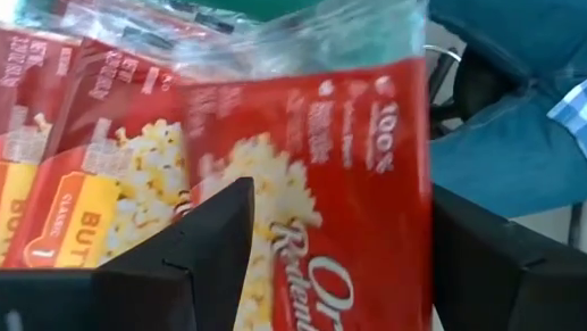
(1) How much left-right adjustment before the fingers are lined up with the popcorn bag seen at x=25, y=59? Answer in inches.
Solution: left 4.7
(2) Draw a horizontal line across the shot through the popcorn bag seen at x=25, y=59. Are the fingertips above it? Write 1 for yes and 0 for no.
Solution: 0
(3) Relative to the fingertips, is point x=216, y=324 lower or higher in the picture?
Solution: lower
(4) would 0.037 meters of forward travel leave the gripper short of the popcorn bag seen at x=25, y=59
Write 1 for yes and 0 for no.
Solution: 1
